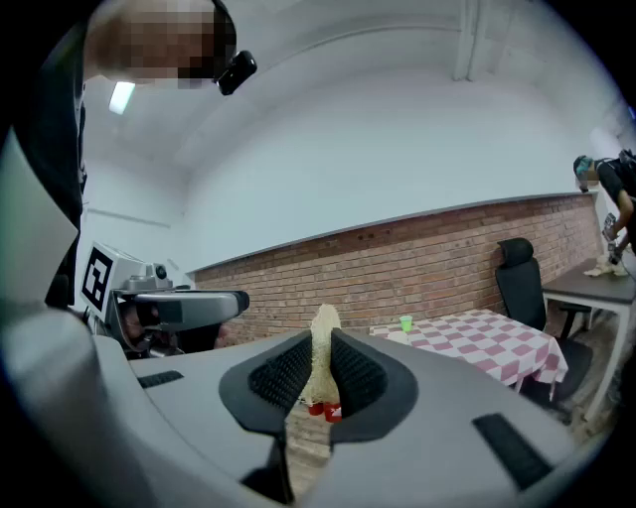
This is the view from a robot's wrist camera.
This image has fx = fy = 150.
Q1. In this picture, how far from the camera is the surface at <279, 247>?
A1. Approximately 1.195 m

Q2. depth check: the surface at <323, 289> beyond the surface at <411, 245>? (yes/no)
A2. Yes

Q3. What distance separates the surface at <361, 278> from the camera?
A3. Approximately 1.040 m

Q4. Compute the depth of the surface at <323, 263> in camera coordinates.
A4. Approximately 1.153 m

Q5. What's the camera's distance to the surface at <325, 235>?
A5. Approximately 1.063 m

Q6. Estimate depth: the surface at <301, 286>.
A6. Approximately 1.207 m

